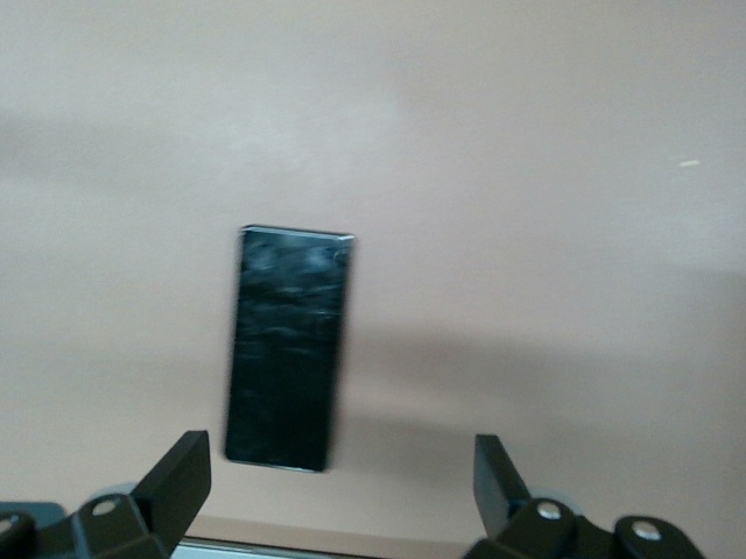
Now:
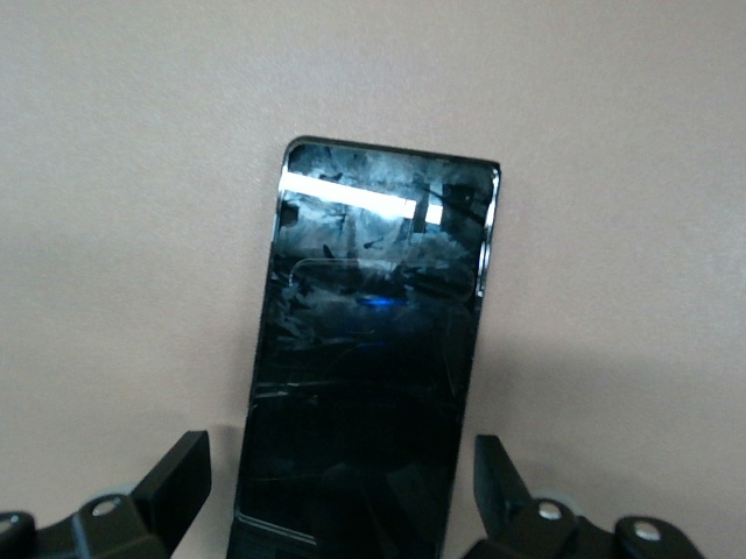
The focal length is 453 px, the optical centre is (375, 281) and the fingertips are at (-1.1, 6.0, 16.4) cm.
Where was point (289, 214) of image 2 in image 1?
[246, 266]
